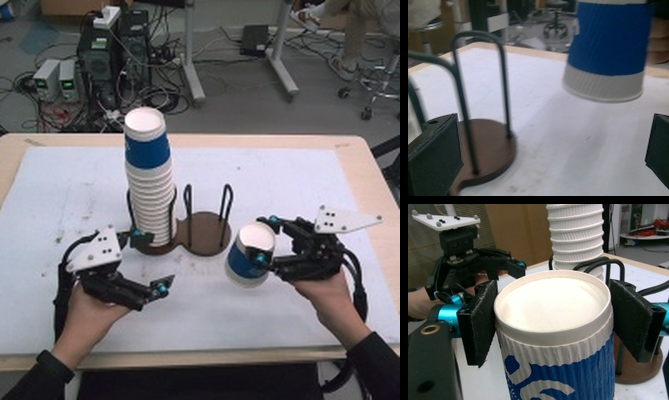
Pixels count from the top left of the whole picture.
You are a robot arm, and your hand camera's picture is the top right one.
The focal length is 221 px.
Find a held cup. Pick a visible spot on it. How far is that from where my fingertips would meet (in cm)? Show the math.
Where the fingertips would meet: at (552, 136), depth: about 11.4 cm
Held cup: at (609, 48), depth: about 17.3 cm
Forward = object depth - fingertip depth = 17.3 - 11.4 = 5.9 cm
Right of the fingertips: about 5.0 cm
Down from the fingertips: about -6.5 cm
Total distance = sqrt(forward^2 + right^2 + down^2) = sqrt(5.9^2 + 5.0^2 + (-6.5)^2) = 10.1 cm
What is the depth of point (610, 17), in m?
0.17
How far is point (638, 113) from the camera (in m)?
0.35
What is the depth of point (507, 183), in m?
0.23
